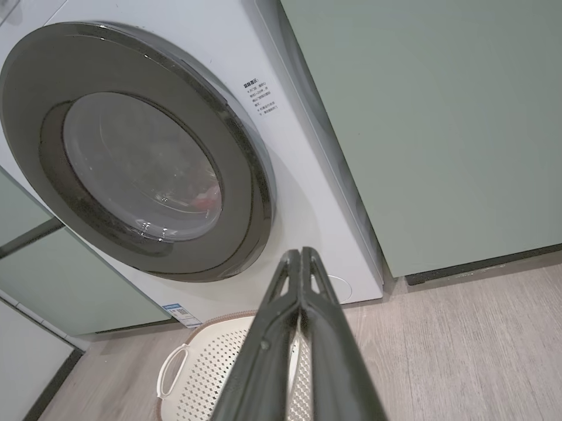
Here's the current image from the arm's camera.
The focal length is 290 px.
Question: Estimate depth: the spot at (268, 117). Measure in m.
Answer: 0.411 meters

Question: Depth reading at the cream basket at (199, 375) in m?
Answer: 0.643 meters

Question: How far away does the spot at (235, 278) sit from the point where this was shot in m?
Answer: 0.670 meters

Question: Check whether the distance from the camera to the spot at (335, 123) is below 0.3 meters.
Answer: No

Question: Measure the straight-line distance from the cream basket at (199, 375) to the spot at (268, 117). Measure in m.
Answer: 0.574 meters

